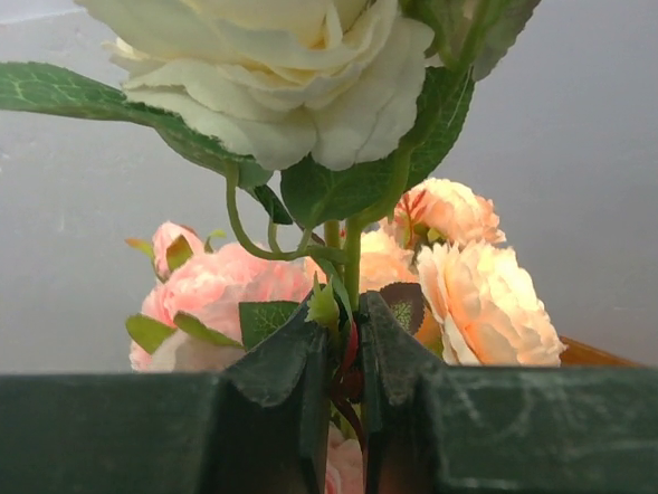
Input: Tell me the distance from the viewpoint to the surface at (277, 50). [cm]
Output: 6.9cm
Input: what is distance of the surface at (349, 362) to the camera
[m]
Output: 0.118m
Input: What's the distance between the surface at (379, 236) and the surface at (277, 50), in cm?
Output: 20.3cm
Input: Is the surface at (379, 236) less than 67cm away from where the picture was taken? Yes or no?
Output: Yes
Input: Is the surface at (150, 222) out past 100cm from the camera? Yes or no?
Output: No
